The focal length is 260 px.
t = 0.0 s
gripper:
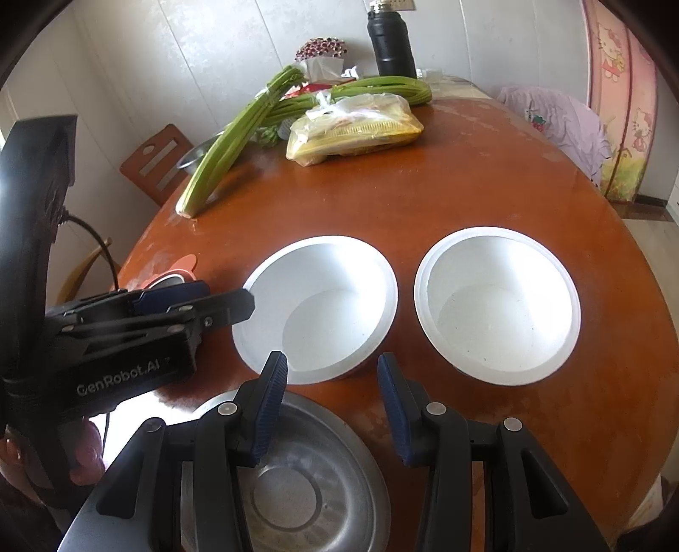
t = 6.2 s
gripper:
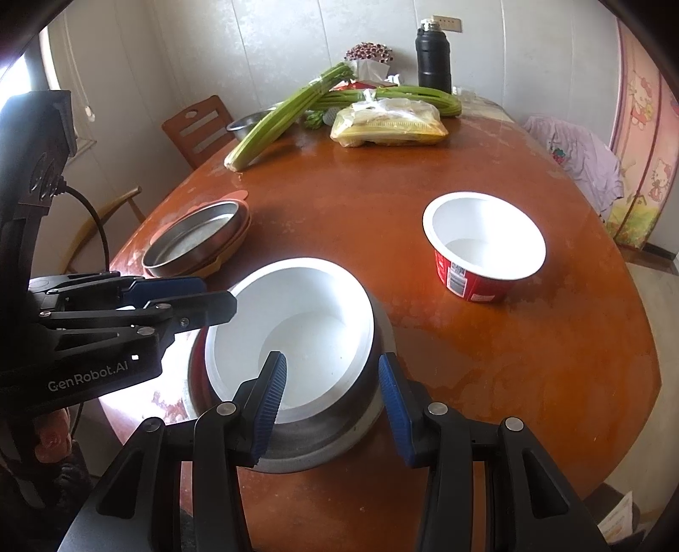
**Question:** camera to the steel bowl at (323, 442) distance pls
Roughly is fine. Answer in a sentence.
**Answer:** The camera's distance to the steel bowl at (323, 442) comes out to 12 cm.

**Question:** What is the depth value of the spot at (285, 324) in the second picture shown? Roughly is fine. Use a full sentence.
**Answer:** Judging by eye, the spot at (285, 324) in the second picture shown is 20 cm from the camera.

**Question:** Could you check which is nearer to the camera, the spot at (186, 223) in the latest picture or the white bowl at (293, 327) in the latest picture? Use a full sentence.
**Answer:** Comparing the spot at (186, 223) in the latest picture and the white bowl at (293, 327) in the latest picture, the smaller distance from the camera belongs to the white bowl at (293, 327) in the latest picture.

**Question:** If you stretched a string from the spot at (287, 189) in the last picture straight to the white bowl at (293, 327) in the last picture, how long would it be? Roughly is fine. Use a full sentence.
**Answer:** Between the spot at (287, 189) in the last picture and the white bowl at (293, 327) in the last picture, the distance is 25 cm.

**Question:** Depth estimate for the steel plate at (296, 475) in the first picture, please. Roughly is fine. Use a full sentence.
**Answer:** Measured from the camera, the steel plate at (296, 475) in the first picture is 14 cm away.

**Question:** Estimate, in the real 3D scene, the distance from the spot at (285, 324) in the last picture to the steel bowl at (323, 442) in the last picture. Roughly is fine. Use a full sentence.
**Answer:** The distance separating the spot at (285, 324) in the last picture and the steel bowl at (323, 442) in the last picture is roughly 10 cm.

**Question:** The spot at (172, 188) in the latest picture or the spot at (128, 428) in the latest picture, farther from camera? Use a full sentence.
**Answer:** Comparing how far the spot at (172, 188) in the latest picture and the spot at (128, 428) in the latest picture are from the camera, the farther is the spot at (172, 188) in the latest picture.

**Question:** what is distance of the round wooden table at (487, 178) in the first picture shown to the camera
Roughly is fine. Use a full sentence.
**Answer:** The photo places the round wooden table at (487, 178) in the first picture shown at a depth of 27 cm.

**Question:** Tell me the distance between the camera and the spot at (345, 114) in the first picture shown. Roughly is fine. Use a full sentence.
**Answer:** The spot at (345, 114) in the first picture shown has a depth from the camera of 35 cm.

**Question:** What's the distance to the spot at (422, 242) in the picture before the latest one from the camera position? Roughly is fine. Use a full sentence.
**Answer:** Measured from the camera, the spot at (422, 242) in the picture before the latest one is 23 cm away.

